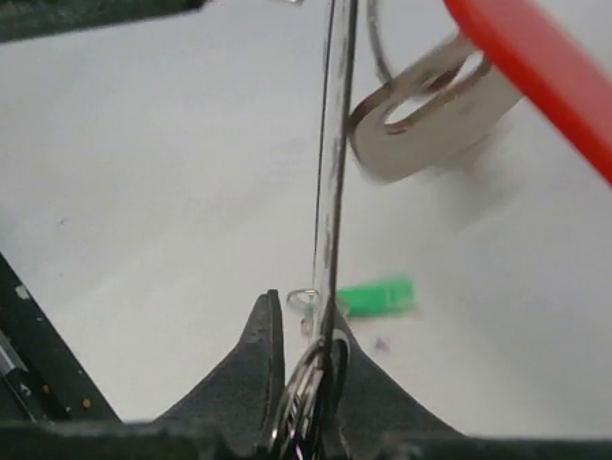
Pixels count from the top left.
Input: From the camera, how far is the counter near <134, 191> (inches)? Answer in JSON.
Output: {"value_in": 18.3}
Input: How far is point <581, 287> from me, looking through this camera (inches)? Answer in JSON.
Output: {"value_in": 16.5}
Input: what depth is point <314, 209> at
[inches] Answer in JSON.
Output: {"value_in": 17.8}
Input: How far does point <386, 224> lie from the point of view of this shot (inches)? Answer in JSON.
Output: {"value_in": 17.5}
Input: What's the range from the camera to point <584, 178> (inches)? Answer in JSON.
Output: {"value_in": 17.7}
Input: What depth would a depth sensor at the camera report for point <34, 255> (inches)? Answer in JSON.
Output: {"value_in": 17.6}
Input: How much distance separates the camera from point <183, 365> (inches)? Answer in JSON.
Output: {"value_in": 16.2}
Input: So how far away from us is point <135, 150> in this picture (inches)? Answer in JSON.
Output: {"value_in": 18.9}
